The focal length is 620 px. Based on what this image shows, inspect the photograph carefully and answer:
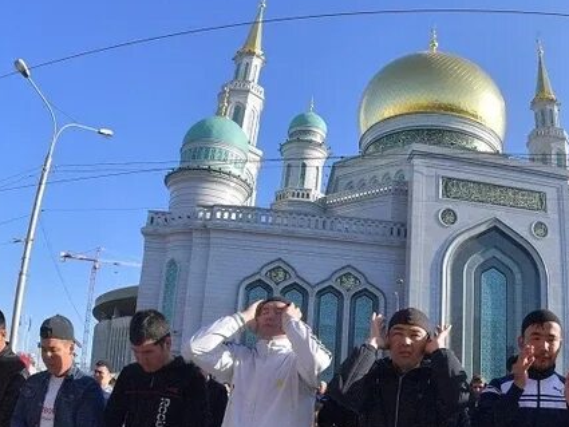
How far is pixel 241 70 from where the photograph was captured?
1288 inches

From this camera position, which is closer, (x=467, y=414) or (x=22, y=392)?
(x=467, y=414)

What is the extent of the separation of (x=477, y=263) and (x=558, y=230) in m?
3.43

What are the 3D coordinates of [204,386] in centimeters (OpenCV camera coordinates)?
(-39, 87, 316)

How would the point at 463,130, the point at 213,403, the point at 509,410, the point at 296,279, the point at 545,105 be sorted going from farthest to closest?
the point at 545,105 → the point at 463,130 → the point at 296,279 → the point at 213,403 → the point at 509,410

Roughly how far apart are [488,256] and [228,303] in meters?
8.85

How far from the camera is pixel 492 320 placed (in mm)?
19874

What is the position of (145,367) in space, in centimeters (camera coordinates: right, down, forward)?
(-68, 78, 319)

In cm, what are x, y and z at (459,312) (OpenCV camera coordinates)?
(582, 327, 1969)

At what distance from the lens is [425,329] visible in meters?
2.65

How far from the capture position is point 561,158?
1099 inches

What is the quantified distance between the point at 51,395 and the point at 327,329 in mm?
16716

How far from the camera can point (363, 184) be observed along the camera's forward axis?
25.8m

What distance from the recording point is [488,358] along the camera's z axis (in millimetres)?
19241

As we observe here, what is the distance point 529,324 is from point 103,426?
2.16m

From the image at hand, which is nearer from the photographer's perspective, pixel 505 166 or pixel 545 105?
pixel 505 166

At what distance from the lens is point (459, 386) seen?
2519mm

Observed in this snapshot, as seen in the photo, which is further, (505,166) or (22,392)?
(505,166)

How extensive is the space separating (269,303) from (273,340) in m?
0.18

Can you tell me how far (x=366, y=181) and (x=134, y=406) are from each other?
2314 cm

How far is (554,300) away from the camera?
19.7 m

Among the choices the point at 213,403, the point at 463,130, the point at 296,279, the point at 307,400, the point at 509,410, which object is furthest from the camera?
the point at 463,130

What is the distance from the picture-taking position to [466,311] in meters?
19.7
